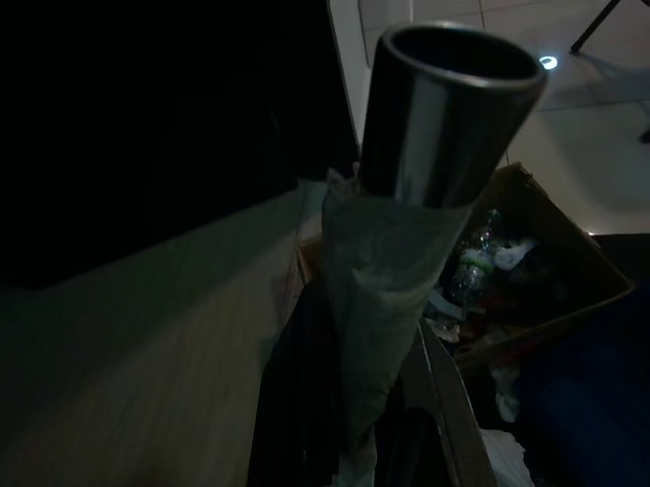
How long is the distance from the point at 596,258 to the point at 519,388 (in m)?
0.245

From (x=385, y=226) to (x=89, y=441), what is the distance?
99.6 cm

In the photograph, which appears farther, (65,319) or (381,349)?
(65,319)

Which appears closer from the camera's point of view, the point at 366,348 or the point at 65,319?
the point at 366,348

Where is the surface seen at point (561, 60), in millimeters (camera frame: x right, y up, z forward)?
(636, 490, 1060)

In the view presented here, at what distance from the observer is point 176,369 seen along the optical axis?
85.6 cm

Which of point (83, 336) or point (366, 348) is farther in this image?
point (83, 336)

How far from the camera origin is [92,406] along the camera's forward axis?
0.856 metres

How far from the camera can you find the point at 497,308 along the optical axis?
70.1 centimetres

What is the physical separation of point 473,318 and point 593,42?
0.885 meters

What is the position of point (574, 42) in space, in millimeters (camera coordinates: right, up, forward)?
(687, 551, 1084)

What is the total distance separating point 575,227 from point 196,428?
771 millimetres

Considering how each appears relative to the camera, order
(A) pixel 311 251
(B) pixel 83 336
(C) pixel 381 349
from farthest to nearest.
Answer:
(B) pixel 83 336
(A) pixel 311 251
(C) pixel 381 349

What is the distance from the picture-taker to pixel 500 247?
0.715m

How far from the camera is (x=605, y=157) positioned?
34.66 inches

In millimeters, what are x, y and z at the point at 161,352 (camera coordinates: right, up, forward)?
(-354, -240, 884)

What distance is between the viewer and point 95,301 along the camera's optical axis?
100.0 centimetres

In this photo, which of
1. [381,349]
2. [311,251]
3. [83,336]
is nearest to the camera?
[381,349]

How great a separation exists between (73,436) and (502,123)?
104.3 centimetres

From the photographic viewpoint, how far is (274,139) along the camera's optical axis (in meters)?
0.928

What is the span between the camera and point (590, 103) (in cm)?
95.9

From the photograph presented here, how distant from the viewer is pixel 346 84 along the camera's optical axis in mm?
846

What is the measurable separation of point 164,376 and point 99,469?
20.7cm
